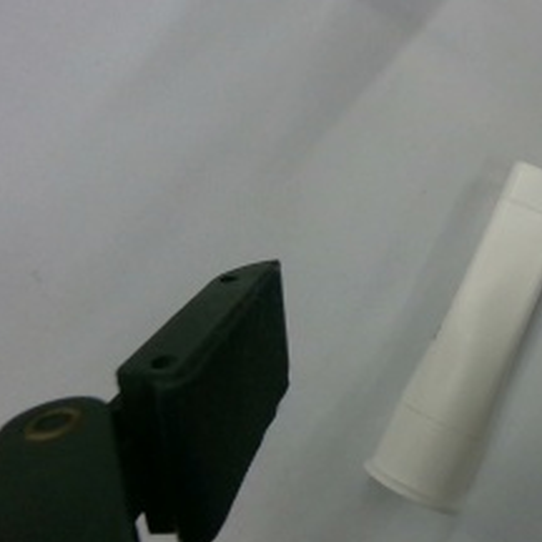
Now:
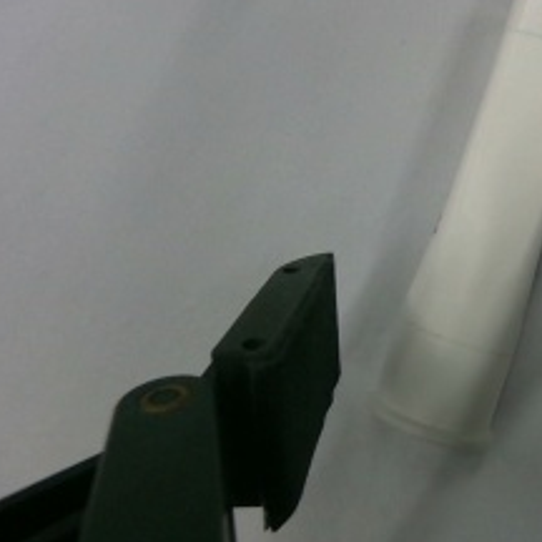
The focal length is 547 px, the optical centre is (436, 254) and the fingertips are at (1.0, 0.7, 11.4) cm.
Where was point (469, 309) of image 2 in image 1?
[456, 400]
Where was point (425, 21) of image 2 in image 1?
[441, 178]
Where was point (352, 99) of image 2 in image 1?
[377, 229]
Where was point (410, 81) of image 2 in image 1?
[424, 221]
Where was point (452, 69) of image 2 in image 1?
[458, 215]
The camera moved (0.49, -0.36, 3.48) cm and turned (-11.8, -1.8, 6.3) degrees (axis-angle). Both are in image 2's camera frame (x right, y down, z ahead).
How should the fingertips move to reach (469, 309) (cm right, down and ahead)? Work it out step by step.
Same point in image 1: (456, 400)
Lens distortion: small
Corrected for the turn = (456, 400) rotated by (11.8, 1.8, -6.3) degrees = (482, 281)
Disparity in y = 281 - 309 = -28 px
Pixels from centre = 281 - 254 = 27 px
Depth = (focal length * move down - pixels from centre * move ahead) / disparity = (547 * (-0.36) - 27 * 3.48) / (-28) = (-196.92 - 93.96) / (-28) = -290.88 / (-28) = 10.4 cm
Right of the camera = (x - centre x) * depth / focal length = (469 - 436) * 10.4 / 547 = 0.6 cm
Down from the camera = (y - centre y) * depth / focal length = (309 - 254) * 10.4 / 547 = 1.0 cm
Offset = (right, down, depth) - fingertips = (0.6, 1.0, 10.4) - (1.0, 0.7, 11.4) = (-0.4, 0.3, -1.0) cm
Is that point where the fingertips would close? yes
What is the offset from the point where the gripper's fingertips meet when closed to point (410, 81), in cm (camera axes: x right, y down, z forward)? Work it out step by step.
Same point in image 1: (424, 221)
Lens distortion: small
Corrected for the turn = (424, 221) rotated by (11.8, 1.8, -6.3) degrees = (431, 106)
Disparity in y = 106 - 81 = 25 px
Pixels from centre = 106 - 254 = -148 px
Depth = (focal length * move down - pixels from centre * move ahead) / disparity = (547 * (-0.36) - (-148) * 3.48) / 25 = (-196.92 - (-515.04)) / 25 = 318.12 / 25 = 12.7 cm
Right of the camera = (x - centre x) * depth / focal length = (410 - 436) * 12.7 / 547 = -0.6 cm
Down from the camera = (y - centre y) * depth / focal length = (81 - 254) * 12.7 / 547 = -4.0 cm
Offset = (right, down, depth) - fingertips = (-0.6, -4.0, 12.7) - (1.0, 0.7, 11.4) = (-1.6, -4.7, 1.3) cm
Is that point where the fingertips would close? no
